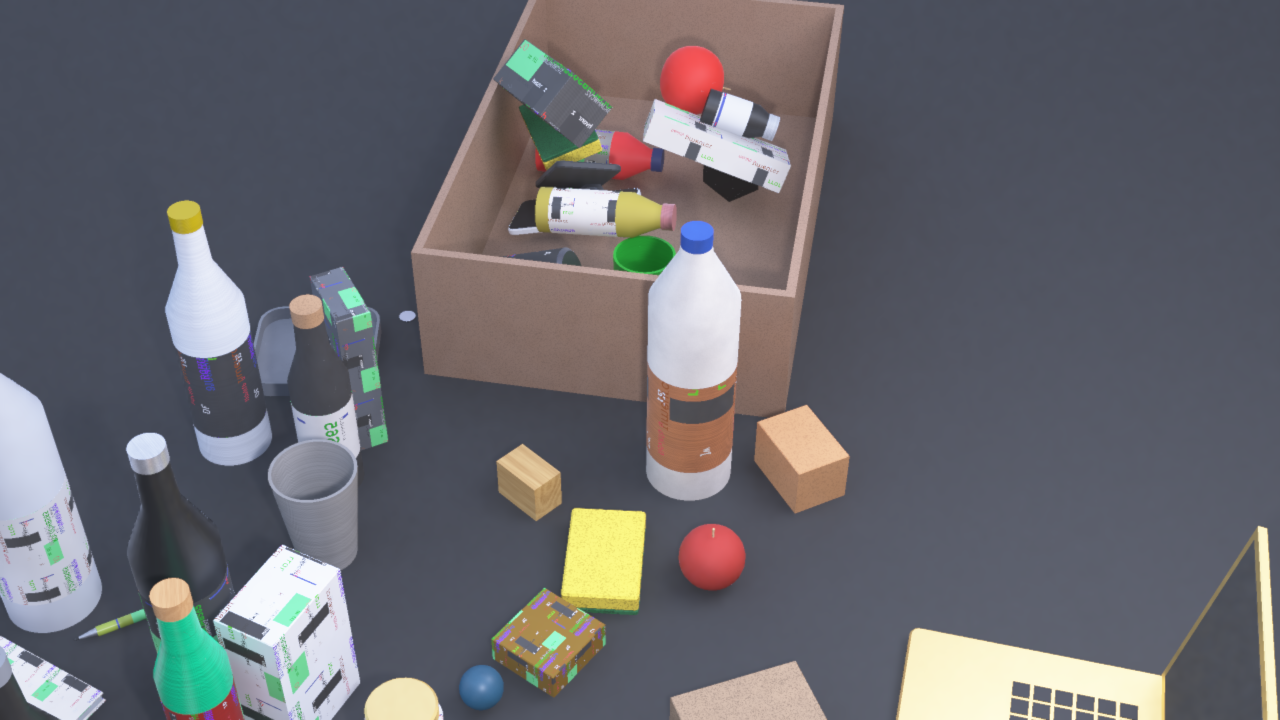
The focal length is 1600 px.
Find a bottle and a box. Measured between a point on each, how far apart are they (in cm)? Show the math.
Bottle: at (214, 348), depth ≈ 156.4 cm
Box: at (353, 350), depth ≈ 159.7 cm
Gap in the image plane ≈ 13.0 cm
Depth gap = 159.7 − 156.4 = 3.3 cm
Distance = √(gap in the image plane² + depth gap²) = √(13.0² + 3.3²) = 13.4 cm
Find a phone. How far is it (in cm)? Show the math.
Location: (577, 174)
Opposite edges: (543, 175), (616, 175)
Apparent size = 616 − 543 = 73 px
True size ≈ 8.7 cm
Depth = focal length × true size / apparent size = 1600 × 8.7 / 73 = 190.7 cm
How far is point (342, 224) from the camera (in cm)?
198.1
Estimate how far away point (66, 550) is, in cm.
146.0
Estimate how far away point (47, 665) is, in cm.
146.1
